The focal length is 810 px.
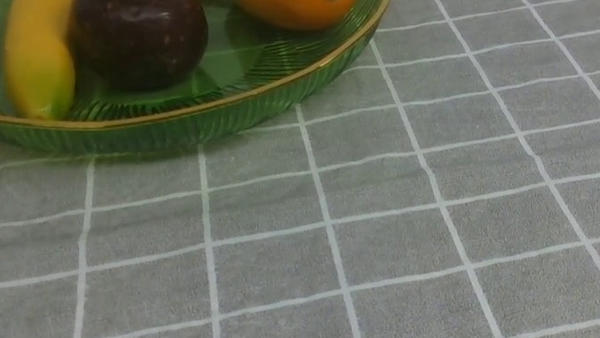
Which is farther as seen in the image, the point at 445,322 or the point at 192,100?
the point at 192,100

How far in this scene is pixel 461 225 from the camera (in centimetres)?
32.3

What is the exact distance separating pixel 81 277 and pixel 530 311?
6.80 inches

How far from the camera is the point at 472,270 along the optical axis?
11.90 inches

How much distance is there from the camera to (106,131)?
35.6cm

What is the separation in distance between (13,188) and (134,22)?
95 mm

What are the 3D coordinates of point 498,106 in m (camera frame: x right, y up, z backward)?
(0.095, 0.031, -0.388)

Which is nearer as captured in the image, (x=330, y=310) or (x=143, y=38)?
(x=330, y=310)

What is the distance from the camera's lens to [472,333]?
0.278 m

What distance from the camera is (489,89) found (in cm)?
40.1

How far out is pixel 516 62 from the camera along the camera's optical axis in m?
0.417

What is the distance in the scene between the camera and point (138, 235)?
344 millimetres

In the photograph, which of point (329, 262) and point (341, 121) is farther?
point (341, 121)

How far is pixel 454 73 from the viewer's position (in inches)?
16.37

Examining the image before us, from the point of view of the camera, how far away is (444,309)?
28.8 centimetres

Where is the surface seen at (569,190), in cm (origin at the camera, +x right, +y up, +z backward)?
(11.3, -0.8, -33.2)

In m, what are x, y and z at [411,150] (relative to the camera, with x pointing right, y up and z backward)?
(0.051, 0.009, -0.368)

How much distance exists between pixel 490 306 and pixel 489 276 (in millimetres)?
15

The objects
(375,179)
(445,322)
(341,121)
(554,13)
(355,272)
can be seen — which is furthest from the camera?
(554,13)

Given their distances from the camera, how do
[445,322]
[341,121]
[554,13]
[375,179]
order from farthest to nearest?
[554,13]
[341,121]
[375,179]
[445,322]

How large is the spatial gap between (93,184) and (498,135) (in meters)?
0.183

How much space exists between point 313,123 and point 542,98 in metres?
0.112

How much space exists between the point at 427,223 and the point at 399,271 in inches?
1.17
